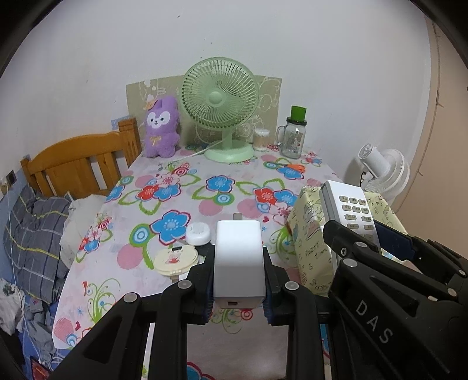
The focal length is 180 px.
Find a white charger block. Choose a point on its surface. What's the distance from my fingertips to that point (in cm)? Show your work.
Where the fingertips would meet: at (235, 251), depth ≈ 13.1 cm
White charger block: at (238, 263), depth ≈ 8.6 cm
Forward = object depth - fingertip depth = 8.6 - 13.1 = -4.5 cm
Right of the fingertips ≈ 0.2 cm
Down from the fingertips ≈ -0.5 cm
Total distance = √(forward² + right² + down²) = √((-4.5)² + 0.2² + (-0.5)²) = 4.5 cm
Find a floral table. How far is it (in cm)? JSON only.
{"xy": [175, 187], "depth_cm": 44.6}
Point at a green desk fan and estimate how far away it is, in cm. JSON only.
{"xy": [221, 108], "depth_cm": 41.6}
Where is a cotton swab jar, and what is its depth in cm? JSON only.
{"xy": [261, 140], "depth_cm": 62.3}
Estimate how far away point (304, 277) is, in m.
0.232
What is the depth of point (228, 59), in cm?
33.8
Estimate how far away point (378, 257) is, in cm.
6.4
